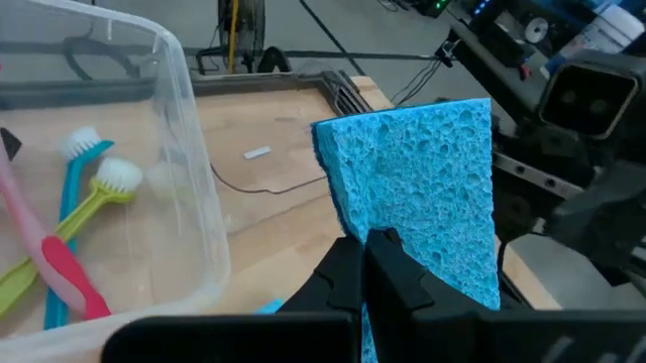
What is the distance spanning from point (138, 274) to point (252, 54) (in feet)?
4.558

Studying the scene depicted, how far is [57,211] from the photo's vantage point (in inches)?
11.63

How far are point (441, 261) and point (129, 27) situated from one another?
29.9 centimetres

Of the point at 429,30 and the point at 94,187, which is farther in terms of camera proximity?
the point at 429,30

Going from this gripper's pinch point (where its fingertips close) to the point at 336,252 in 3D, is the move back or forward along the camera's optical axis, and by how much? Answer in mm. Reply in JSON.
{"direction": "back", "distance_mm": 22}

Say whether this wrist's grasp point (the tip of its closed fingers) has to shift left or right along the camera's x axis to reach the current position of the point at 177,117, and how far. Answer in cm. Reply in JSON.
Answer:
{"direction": "left", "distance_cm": 12.3}

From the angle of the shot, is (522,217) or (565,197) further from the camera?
(522,217)

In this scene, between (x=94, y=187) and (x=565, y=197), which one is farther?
(x=94, y=187)

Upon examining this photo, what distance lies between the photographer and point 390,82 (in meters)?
2.784

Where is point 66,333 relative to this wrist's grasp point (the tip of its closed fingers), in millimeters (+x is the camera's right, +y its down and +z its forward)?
(-122, 45, 30)

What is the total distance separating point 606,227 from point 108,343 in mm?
233

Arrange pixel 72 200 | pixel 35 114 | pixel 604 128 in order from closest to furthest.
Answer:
1. pixel 604 128
2. pixel 72 200
3. pixel 35 114

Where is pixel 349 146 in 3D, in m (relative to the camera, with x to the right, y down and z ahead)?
(0.007, -0.011, 0.098)

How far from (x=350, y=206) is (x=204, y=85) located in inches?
16.93

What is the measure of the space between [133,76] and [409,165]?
303 mm

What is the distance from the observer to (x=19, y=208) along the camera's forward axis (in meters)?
0.234

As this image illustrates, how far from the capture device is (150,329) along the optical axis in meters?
0.035

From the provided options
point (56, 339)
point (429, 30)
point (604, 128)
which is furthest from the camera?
point (429, 30)

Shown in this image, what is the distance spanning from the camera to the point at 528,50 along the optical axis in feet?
2.673

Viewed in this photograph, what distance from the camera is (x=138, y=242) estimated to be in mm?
314

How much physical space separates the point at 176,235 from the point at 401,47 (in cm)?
348.1

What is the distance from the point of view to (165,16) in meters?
1.873

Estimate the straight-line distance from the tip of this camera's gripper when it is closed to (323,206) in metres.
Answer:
0.345

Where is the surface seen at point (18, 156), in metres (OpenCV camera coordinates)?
(-0.290, -0.026, 0.306)

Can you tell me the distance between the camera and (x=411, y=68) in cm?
317.2

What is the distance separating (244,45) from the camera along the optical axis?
144.9 centimetres

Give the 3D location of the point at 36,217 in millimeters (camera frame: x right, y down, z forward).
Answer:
(-215, 24, 241)
